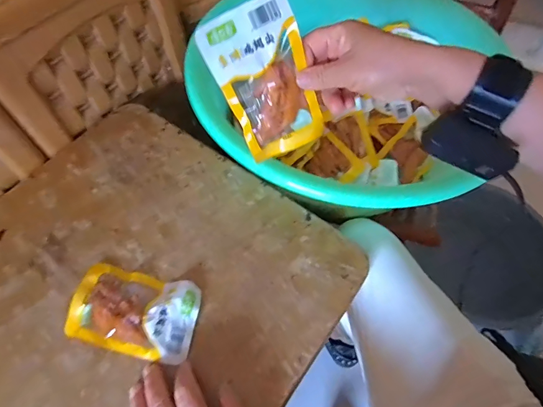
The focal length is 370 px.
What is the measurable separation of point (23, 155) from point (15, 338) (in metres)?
0.23

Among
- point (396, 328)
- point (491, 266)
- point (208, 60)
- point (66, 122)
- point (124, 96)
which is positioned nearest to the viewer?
point (208, 60)

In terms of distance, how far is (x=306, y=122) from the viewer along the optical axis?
0.37 m

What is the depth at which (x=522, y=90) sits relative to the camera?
29.0 cm

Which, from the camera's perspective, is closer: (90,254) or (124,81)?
(90,254)

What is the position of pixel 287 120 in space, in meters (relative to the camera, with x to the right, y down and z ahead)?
(0.015, -0.080, 0.355)

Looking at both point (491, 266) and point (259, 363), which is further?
point (491, 266)

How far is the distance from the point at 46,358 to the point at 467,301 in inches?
31.03

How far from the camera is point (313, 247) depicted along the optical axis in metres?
0.45

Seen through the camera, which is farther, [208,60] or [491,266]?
[491,266]

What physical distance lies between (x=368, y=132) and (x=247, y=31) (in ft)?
0.98

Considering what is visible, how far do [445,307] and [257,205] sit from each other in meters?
0.26

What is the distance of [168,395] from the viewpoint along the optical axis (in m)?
0.35

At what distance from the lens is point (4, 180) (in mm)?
494

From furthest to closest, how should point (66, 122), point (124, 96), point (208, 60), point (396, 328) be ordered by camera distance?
point (124, 96), point (66, 122), point (396, 328), point (208, 60)

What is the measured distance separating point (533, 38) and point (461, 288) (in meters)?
0.96

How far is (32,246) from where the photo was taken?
0.46 meters

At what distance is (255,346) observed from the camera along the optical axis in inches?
15.53

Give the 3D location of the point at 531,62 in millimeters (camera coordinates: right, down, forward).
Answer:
(872, -474, 1239)

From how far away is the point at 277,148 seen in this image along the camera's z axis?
0.37 metres

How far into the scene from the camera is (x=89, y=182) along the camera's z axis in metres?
0.50

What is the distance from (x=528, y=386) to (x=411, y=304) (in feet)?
0.51

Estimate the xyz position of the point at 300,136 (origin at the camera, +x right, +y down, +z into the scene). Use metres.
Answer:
(0.029, -0.067, 0.366)
